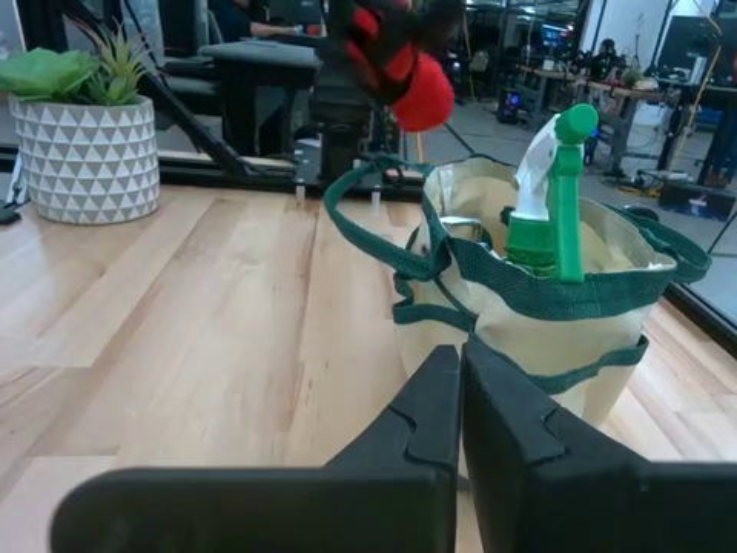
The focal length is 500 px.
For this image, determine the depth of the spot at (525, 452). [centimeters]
About 6.2 centimeters from the camera.
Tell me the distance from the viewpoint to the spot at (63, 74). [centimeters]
Estimated at 52.8 centimeters.
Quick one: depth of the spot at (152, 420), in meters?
Looks like 0.316 meters.
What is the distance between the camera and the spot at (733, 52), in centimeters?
The camera is 363.1 centimeters from the spot at (733, 52).
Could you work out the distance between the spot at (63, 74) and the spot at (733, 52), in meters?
The distance is about 4.701 meters.
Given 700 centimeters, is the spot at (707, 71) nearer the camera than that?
Yes.
